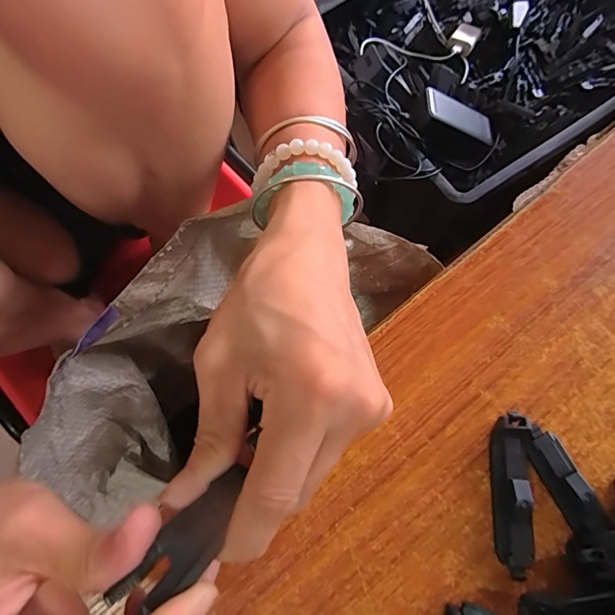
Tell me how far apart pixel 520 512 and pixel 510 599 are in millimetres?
42

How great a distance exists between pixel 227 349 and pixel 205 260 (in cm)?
16.2

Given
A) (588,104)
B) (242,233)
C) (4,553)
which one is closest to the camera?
(4,553)

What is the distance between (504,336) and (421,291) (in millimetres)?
53

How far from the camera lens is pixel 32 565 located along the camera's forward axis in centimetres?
14.0

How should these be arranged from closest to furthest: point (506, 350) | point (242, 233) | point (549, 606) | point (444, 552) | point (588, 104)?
point (549, 606)
point (444, 552)
point (506, 350)
point (242, 233)
point (588, 104)

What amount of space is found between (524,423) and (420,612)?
105 millimetres

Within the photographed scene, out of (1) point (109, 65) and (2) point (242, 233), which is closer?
(1) point (109, 65)

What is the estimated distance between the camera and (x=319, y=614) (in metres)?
0.207

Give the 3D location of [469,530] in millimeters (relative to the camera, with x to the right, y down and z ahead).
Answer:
(82, 113, 217)

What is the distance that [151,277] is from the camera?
10.30 inches

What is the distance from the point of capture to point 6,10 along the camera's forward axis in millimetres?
126

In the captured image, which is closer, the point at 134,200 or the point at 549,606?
the point at 549,606

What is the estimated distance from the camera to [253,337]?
0.145 meters

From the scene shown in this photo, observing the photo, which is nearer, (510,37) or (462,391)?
(462,391)

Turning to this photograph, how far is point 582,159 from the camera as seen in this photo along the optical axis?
0.267 meters

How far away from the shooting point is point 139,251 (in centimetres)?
48.6

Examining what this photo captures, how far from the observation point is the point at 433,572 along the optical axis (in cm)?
21.2

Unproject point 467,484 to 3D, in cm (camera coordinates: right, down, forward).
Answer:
(8.4, 9.2, 22.2)

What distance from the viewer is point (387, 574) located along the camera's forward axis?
21.2 cm

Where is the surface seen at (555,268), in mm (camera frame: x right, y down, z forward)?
(147, -23, 253)

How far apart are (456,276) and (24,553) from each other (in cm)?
23.6

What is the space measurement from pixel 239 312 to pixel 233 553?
79mm
